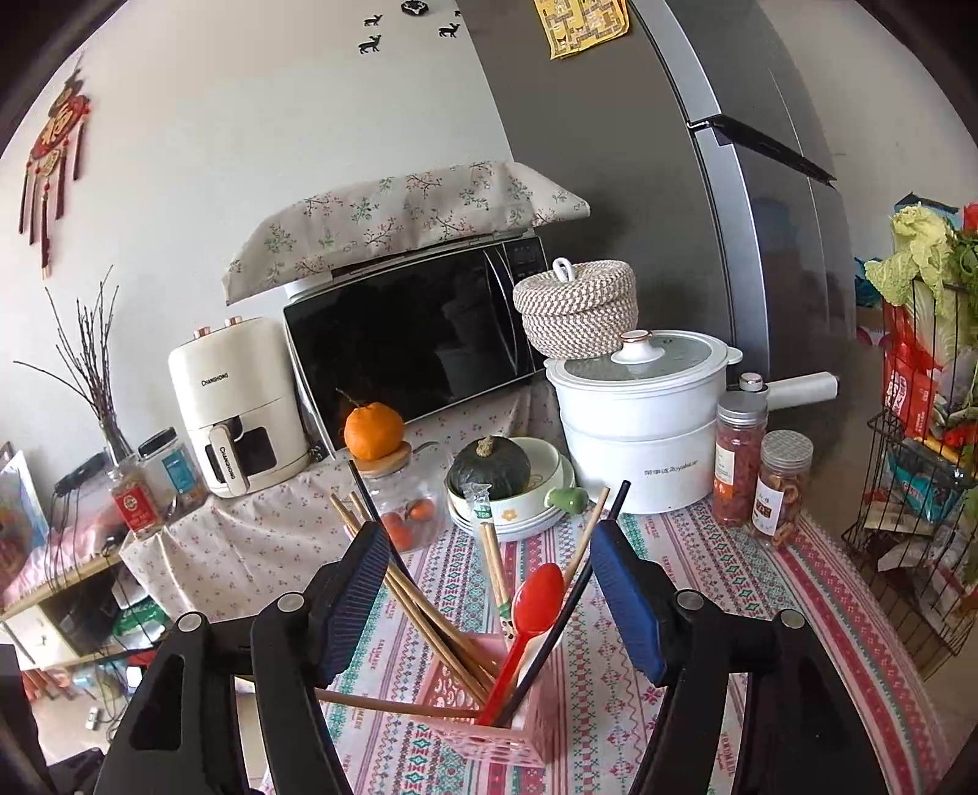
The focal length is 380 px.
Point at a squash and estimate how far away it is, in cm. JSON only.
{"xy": [497, 462], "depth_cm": 45.3}
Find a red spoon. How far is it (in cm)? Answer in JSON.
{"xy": [538, 600], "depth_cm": 18.3}
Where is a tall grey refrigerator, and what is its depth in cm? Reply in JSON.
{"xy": [677, 142], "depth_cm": 42.0}
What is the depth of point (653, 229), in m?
0.569
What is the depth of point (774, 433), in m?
0.306
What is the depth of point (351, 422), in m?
0.459
